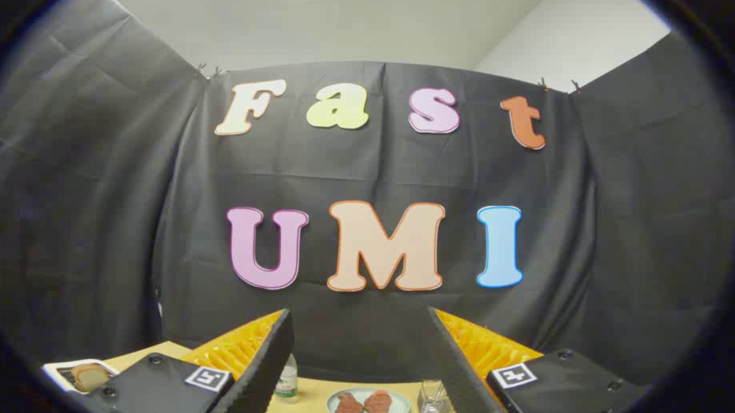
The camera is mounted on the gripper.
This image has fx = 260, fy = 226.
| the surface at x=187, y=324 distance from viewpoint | 70.6 cm |
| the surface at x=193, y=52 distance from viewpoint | 121.8 cm |
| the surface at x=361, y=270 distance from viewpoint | 74.4 cm |
